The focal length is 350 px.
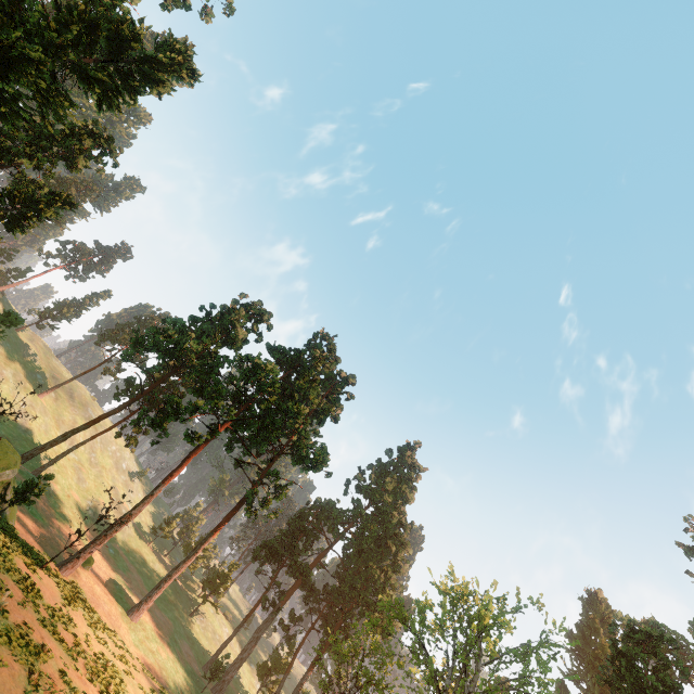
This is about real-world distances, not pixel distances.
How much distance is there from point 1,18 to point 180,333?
27.1 m

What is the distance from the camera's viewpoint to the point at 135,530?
2199 inches

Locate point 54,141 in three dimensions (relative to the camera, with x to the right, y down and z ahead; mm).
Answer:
(-30345, -21337, 36031)

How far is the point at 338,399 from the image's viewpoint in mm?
51719

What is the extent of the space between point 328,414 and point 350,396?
4.20m

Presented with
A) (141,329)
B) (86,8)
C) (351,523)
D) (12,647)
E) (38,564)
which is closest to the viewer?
(12,647)

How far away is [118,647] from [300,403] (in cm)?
2557

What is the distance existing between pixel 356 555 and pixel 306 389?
929 inches

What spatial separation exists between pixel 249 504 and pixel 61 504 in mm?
22789

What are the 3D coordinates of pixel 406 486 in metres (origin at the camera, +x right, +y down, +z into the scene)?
(9.55, 22.51, 56.06)

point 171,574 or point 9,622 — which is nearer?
point 9,622

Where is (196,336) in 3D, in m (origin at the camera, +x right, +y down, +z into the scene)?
(-15.92, -1.09, 36.78)

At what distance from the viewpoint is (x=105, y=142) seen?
123ft

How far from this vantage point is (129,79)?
31.8 m

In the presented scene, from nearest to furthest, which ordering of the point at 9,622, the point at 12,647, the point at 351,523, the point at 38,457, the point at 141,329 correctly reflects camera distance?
the point at 12,647 → the point at 9,622 → the point at 38,457 → the point at 351,523 → the point at 141,329

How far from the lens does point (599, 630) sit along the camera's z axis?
51469 mm

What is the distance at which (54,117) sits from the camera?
95.1 ft

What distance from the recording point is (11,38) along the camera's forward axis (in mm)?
23656

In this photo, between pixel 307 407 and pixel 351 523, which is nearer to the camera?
pixel 307 407

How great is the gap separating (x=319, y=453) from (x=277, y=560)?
1826cm

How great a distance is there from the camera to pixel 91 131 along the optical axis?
3712 cm

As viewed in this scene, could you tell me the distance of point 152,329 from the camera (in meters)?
34.8

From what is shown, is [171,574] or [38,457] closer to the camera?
[171,574]
